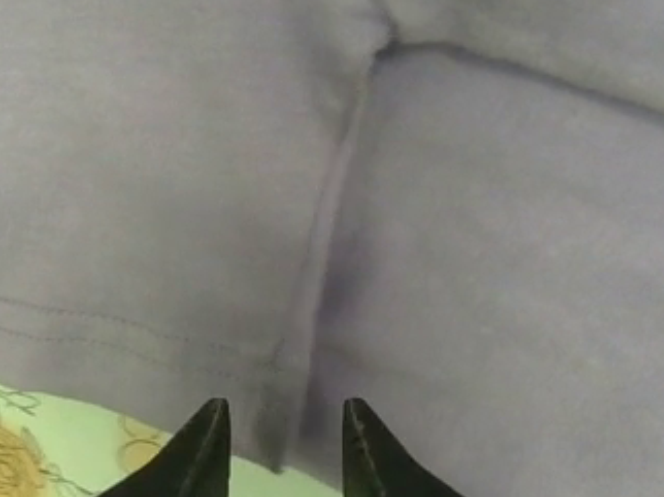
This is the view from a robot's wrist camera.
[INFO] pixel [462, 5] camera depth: 138 mm
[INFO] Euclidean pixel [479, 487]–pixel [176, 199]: 87 mm
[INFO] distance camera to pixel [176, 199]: 161 mm
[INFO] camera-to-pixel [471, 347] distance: 161 mm
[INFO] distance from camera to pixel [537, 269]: 156 mm
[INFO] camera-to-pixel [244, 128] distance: 153 mm
